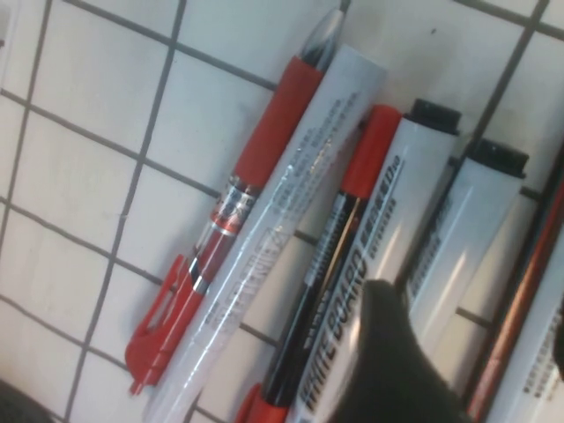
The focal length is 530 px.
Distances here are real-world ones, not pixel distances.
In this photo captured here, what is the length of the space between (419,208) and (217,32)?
84 mm

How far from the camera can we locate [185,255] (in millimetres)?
190

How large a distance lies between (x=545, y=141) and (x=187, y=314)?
0.122 metres

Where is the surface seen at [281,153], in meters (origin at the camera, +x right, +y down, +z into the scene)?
(0.002, -0.019, 0.160)

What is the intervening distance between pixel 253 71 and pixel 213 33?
0.018 m

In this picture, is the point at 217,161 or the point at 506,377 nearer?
the point at 506,377

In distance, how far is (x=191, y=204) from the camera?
0.186 metres

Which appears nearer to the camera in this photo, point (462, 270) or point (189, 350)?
point (462, 270)

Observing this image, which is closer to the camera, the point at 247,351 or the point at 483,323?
the point at 483,323

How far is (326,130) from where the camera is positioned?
15.2 cm

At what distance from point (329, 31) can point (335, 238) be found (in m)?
0.059

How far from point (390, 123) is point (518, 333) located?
0.222 feet

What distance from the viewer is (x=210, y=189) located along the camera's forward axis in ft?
0.598

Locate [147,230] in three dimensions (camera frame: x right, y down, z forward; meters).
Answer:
(-0.046, 0.005, 0.194)

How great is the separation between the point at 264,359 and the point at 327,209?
0.061 meters

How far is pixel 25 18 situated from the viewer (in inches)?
7.60

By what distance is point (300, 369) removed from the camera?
17.2cm

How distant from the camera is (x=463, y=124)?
5.94 inches

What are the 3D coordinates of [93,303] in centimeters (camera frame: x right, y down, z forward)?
(-7.1, 3.4, 20.9)

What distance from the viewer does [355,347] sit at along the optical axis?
0.161 m

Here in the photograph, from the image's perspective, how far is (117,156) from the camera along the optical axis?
192 millimetres
